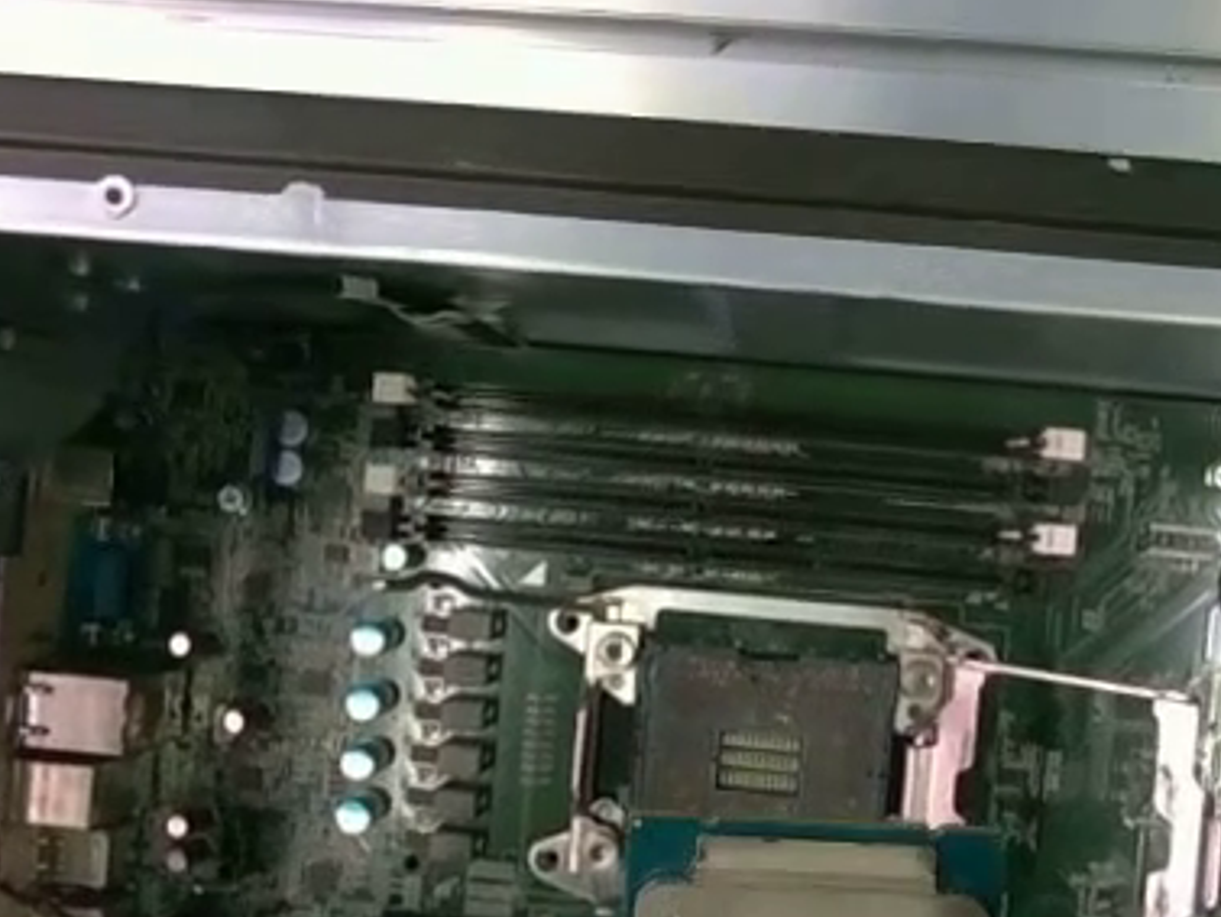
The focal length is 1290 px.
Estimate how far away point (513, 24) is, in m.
0.32
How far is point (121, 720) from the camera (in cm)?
27.7
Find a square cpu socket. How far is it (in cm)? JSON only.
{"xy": [746, 733], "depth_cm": 29.5}
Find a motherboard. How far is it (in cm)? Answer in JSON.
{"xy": [458, 620], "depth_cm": 29.7}
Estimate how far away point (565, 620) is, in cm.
29.9
